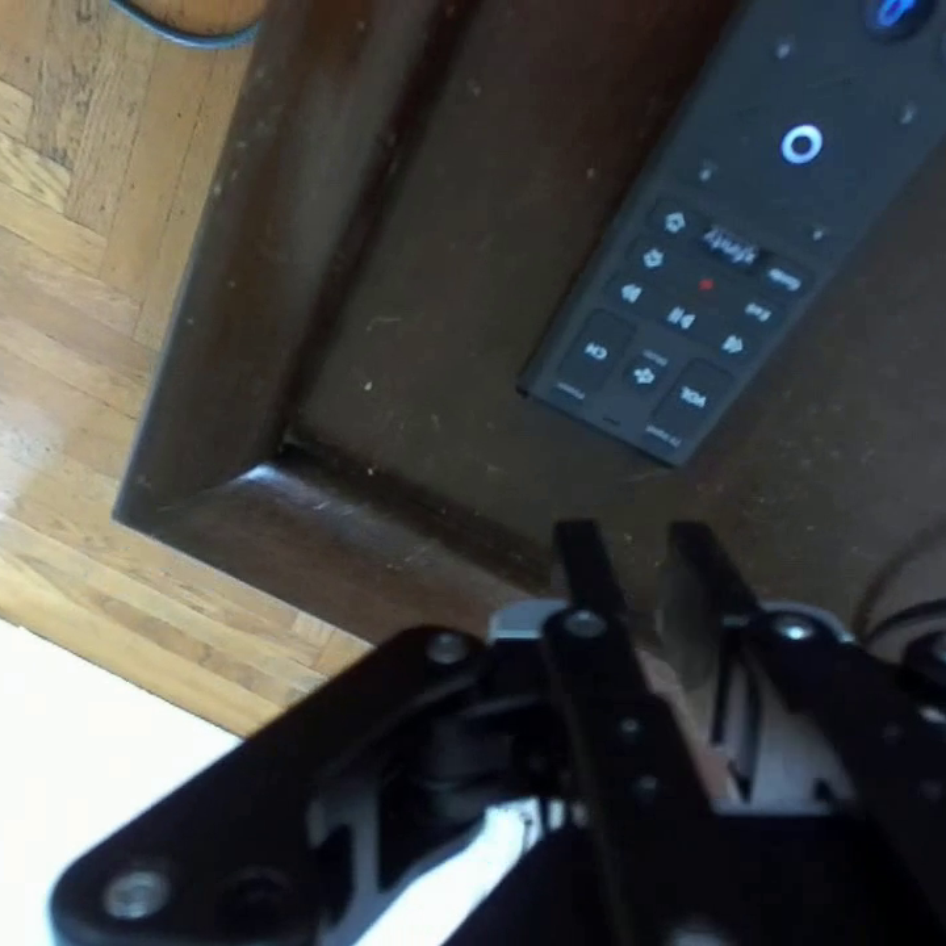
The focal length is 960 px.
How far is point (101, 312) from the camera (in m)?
1.092
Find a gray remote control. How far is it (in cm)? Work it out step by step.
Position in the image: (750, 209)
Edge pixels: (683, 113), (852, 247)
Size in the image = √((852 − 683)² + (247 − 113)²) = 216 px
True size ≈ 4.4 cm
Distance from the camera = focal length × true size / size in the image = 960 × 4.4 / 216 = 19.6 cm
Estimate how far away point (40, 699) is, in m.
1.406
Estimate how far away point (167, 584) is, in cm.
133.6
